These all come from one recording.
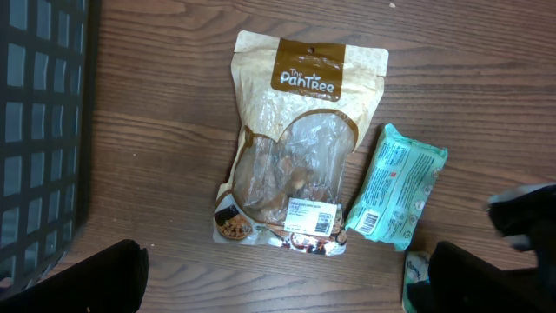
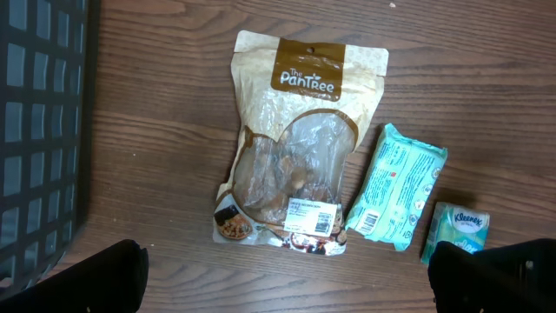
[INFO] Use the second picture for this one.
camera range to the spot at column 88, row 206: 0.32 meters
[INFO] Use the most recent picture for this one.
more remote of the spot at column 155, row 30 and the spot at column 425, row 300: The spot at column 425, row 300
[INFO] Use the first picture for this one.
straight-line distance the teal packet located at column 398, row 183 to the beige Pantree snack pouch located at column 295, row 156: 0.11 meters
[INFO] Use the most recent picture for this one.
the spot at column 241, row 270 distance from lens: 0.33 meters
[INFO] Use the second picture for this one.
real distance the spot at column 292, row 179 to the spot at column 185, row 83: 0.15 meters
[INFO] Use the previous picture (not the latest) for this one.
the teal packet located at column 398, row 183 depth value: 0.30 meters
